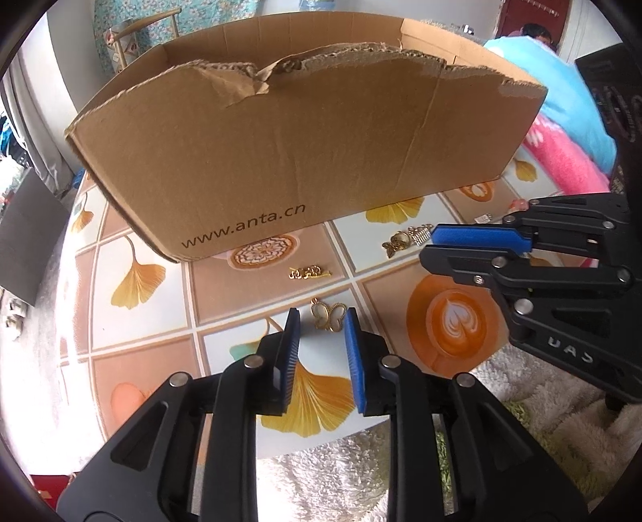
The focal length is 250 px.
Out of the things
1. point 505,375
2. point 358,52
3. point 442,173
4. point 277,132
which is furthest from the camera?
point 442,173

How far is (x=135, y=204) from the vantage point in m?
0.089

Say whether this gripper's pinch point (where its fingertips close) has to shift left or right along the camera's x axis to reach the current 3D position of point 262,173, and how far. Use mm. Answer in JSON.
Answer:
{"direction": "left", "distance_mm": 28}

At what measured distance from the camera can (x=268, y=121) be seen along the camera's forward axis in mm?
84

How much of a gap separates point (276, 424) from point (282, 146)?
0.132 meters

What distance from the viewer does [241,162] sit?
9.7 cm

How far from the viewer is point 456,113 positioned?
0.105 meters

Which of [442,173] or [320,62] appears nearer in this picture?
[320,62]

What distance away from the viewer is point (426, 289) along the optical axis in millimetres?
140

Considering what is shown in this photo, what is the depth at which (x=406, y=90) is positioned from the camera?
87 mm

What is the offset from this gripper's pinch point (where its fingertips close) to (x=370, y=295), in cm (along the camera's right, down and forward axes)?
(2.7, -1.3, 0.8)

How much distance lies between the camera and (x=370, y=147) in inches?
4.52

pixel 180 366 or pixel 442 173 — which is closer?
pixel 180 366

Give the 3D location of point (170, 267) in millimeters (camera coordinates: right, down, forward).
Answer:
(-103, 7, 144)

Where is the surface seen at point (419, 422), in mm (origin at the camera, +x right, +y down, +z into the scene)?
(26, 45, 52)

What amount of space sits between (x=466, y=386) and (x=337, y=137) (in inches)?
4.35

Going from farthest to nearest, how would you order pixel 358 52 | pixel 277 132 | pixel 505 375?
pixel 505 375 → pixel 277 132 → pixel 358 52

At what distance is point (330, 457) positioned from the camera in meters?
0.107

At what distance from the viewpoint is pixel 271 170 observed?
10.8 centimetres

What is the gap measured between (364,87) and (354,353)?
4.16 inches

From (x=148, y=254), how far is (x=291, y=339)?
13.1 centimetres

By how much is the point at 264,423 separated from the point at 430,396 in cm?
8.5

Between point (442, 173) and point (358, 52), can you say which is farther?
point (442, 173)

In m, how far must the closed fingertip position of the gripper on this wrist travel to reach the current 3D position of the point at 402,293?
0.049

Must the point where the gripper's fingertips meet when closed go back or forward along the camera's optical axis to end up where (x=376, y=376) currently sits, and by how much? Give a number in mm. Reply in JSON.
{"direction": "back", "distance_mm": 54}

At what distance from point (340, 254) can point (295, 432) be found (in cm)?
10.5

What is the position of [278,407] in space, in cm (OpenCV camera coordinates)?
(-1.4, 4.9, 6.8)
